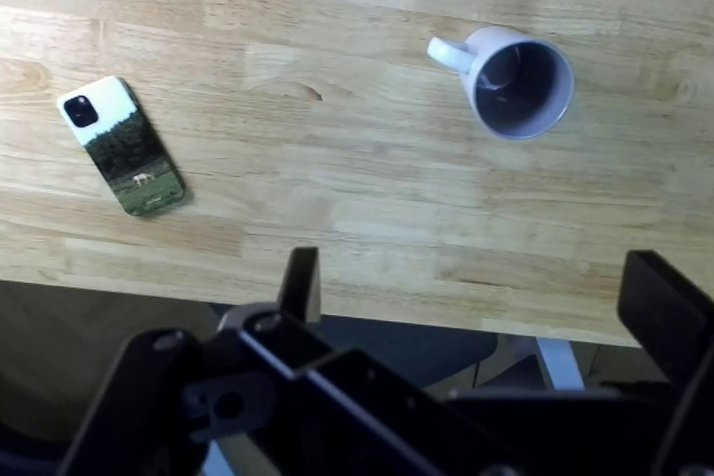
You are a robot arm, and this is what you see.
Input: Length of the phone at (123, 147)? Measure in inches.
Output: 6.0 in
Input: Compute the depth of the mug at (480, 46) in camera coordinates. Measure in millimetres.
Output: 496 mm
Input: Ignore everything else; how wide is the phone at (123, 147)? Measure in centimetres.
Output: 7.7 cm
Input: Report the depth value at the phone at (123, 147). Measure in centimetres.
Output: 60.4 cm
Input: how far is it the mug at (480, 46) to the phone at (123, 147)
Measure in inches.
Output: 15.1 in
